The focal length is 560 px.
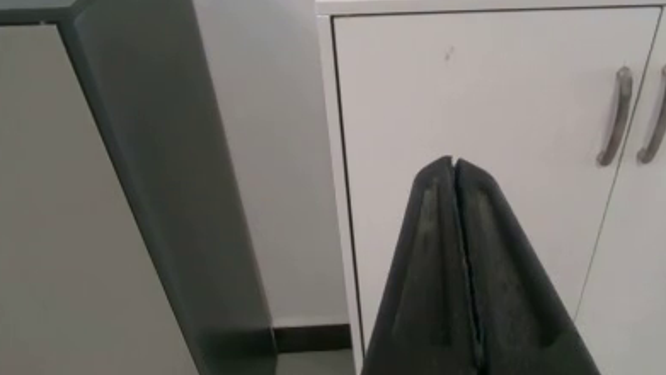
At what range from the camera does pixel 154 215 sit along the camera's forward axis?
0.526 metres

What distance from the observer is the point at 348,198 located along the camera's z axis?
19.41 inches

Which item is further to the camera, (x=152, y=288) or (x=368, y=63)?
(x=152, y=288)

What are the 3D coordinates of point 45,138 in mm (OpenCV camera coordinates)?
(-217, -36, 461)

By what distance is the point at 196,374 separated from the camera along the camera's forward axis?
65.2 cm

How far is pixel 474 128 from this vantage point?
447 mm

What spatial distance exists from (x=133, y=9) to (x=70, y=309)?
0.295 m

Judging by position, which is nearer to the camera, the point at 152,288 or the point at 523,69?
the point at 523,69

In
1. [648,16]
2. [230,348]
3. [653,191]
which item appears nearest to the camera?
[648,16]

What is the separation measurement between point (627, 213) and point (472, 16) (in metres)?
0.254

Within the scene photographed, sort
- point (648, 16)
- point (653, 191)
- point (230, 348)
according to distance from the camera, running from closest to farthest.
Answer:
1. point (648, 16)
2. point (653, 191)
3. point (230, 348)

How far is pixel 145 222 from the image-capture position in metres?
0.512

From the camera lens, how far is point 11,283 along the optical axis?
0.567 m

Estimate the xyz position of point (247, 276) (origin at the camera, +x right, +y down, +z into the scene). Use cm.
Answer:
(-12.5, 13.3, 85.9)

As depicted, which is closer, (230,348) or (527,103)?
(527,103)

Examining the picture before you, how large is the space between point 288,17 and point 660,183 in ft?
1.454

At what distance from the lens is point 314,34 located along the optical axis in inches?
27.10

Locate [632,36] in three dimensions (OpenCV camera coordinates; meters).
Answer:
(0.221, -0.112, 0.395)

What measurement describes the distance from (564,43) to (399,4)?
0.415 ft

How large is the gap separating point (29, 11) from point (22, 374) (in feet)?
1.427

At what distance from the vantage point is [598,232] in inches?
20.39

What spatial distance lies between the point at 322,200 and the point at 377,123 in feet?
1.320

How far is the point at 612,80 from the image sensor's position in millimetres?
418
